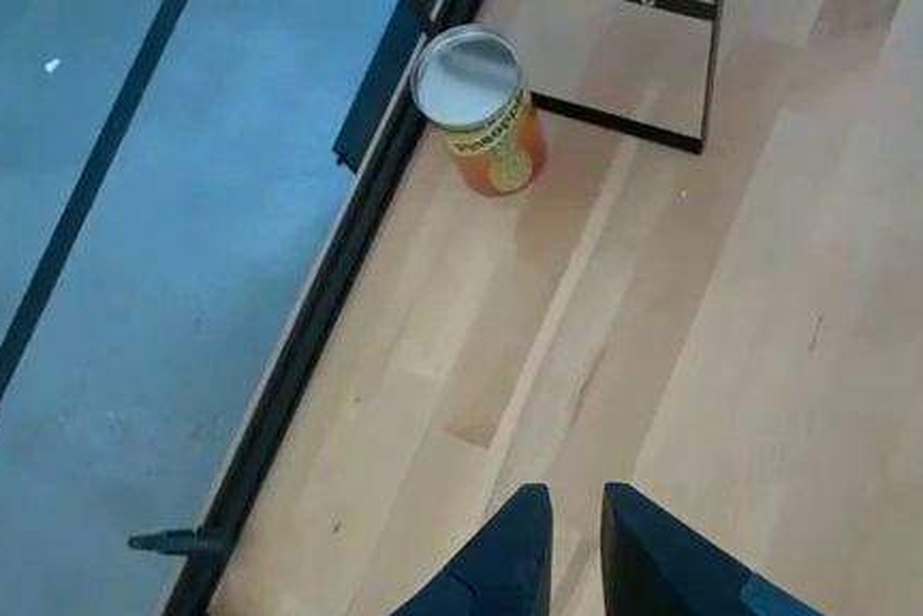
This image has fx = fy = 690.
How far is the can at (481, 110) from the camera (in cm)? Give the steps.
Real size ≈ 5.8 cm
Endpoints: (440, 131), (526, 88)
Size in the image = √((526 - 440)² + (131 - 88)²) = 96 px
Distance from the camera = focal length × real size / size in the image = 690 × 5.8 / 96 = 41.7 cm
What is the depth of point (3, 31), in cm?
179.7
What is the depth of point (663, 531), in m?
0.086
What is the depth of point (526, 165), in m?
0.480
